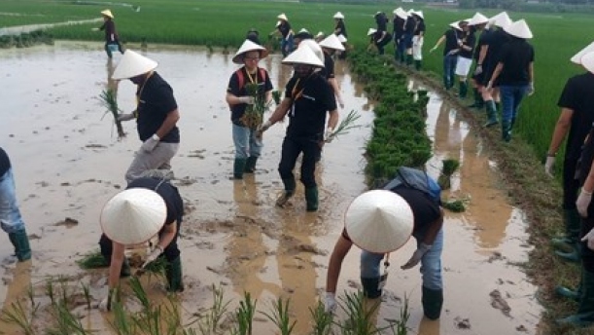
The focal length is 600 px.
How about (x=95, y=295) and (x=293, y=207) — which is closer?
(x=95, y=295)

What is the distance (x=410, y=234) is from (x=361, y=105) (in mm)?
8326

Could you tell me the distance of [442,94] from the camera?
39.9 feet

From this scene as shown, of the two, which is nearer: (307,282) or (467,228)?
(307,282)

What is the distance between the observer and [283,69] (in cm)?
1540

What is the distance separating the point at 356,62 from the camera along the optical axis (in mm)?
15408

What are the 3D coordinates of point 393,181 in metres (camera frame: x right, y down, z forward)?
(0.55, 0.08, 3.46)

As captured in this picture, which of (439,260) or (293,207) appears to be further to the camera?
(293,207)

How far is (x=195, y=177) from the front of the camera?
22.1ft

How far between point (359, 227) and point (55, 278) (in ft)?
7.99

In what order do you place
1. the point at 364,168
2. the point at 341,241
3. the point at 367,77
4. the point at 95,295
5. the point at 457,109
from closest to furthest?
1. the point at 341,241
2. the point at 95,295
3. the point at 364,168
4. the point at 457,109
5. the point at 367,77

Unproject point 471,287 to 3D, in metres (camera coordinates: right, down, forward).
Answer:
(1.28, 0.88, 4.39)

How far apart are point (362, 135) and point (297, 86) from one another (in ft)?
12.2

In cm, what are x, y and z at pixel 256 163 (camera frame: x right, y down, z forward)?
(-50, -5, 726)

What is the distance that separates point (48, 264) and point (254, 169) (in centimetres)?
300

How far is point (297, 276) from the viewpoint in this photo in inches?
178

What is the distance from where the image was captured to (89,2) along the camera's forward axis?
45.8 metres

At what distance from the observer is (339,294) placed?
13.7 feet

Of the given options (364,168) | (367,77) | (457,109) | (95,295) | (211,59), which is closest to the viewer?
(95,295)

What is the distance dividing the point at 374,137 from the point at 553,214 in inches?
96.8

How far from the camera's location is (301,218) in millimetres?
5659

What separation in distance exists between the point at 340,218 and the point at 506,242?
4.87 feet

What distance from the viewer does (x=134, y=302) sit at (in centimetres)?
400
